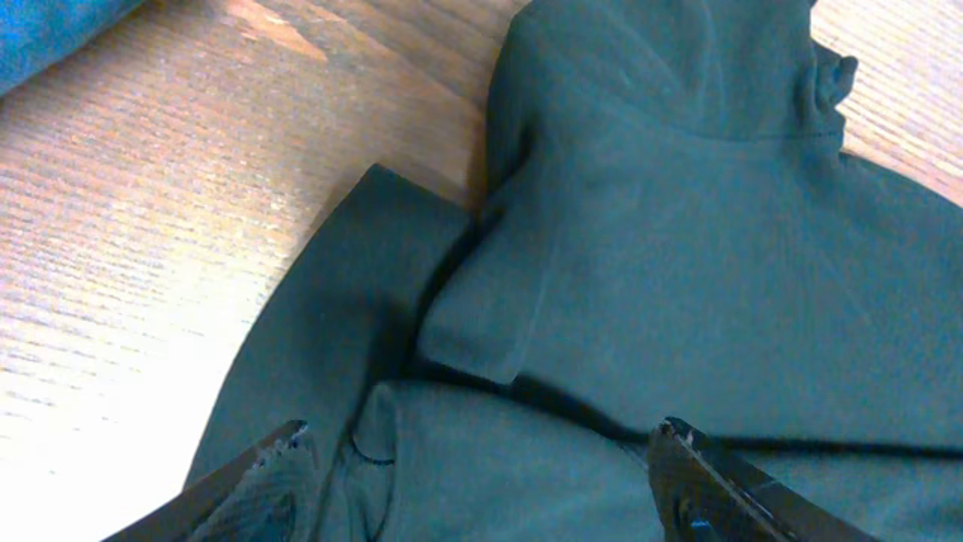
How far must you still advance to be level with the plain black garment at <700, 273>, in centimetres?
15.7 centimetres more.
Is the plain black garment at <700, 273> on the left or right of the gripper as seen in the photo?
Right, no doubt.
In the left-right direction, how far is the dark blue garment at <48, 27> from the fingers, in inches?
Best guess: 4.4 inches to the left.
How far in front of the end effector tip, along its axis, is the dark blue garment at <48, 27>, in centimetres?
6.9 centimetres more.
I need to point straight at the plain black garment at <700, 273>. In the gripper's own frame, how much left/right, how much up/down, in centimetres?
Go 11.2 centimetres to the right and 4.0 centimetres down.
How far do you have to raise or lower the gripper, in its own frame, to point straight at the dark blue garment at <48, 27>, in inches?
The up/down move of the end effector in its own frame that lines it up with the dark blue garment at <48, 27> is 2.9 inches up.
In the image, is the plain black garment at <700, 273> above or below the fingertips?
In the image, the plain black garment at <700, 273> is above the fingertips.
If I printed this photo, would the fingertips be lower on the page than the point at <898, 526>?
No.
